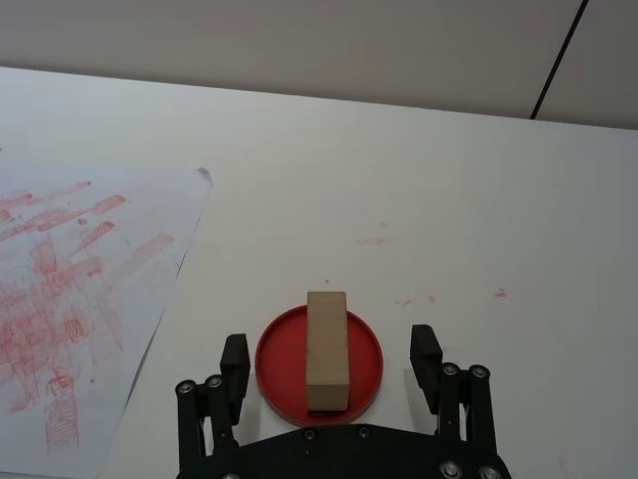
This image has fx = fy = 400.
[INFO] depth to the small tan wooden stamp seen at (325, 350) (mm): 179
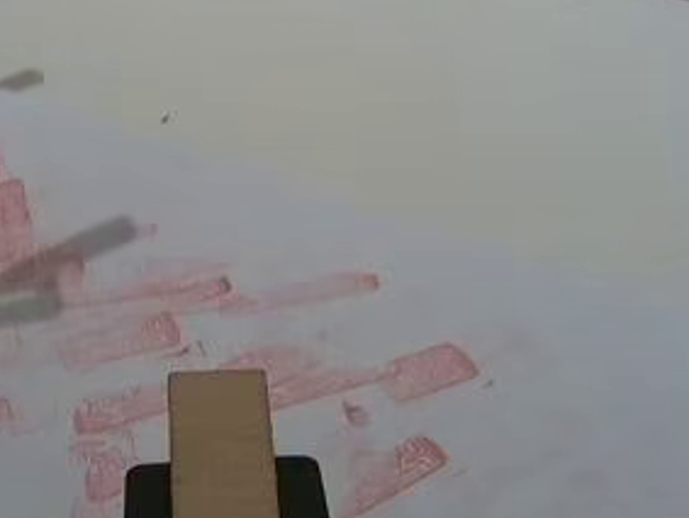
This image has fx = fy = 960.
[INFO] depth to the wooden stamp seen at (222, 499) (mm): 151
